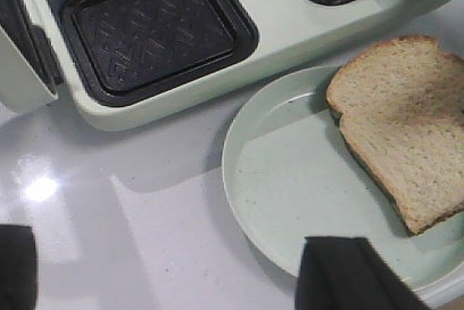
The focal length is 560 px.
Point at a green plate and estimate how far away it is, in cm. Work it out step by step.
Pixel: (297, 186)
Edge pixels: (241, 110), (437, 279)
Span in the image = √((437 − 241)² + (279 − 110)²) = 259 px
Actual span ≈ 17.6 cm
Distance = focal length × actual span ÷ span in the image = 560 × 17.6 ÷ 259 = 38.1 cm
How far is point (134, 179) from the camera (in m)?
0.429
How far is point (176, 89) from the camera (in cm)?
39.8
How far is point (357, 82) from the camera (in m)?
0.420
